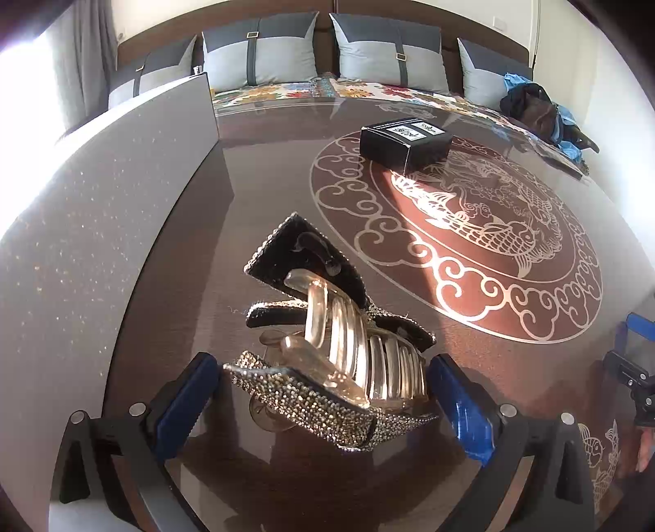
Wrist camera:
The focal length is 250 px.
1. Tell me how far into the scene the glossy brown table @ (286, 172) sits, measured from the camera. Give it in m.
Around 0.217 m
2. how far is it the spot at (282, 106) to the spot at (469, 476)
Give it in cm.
Around 52.6 cm
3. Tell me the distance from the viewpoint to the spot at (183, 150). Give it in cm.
Around 19.5 cm
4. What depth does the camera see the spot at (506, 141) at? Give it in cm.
Around 34.2 cm
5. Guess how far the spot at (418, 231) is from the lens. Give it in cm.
Around 17.0 cm
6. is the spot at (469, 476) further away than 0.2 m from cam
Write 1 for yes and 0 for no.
0
